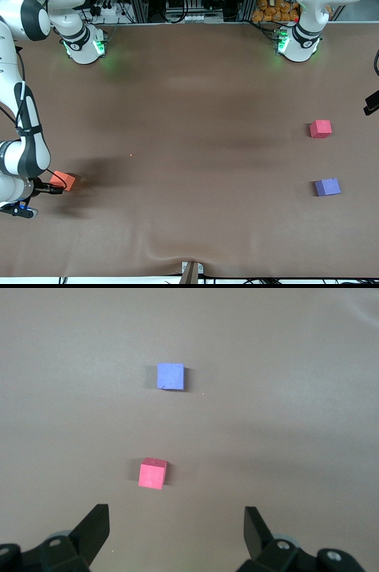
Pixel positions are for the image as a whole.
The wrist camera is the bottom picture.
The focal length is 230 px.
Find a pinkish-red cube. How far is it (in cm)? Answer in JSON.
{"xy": [153, 474], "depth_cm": 57.9}
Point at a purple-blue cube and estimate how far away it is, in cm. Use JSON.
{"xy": [170, 376], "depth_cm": 54.0}
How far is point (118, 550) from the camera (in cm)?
67.8
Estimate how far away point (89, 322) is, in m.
0.57
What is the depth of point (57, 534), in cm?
67.0
